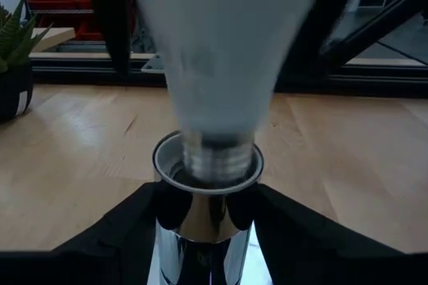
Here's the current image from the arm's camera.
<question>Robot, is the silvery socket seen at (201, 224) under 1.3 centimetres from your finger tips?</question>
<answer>No.</answer>
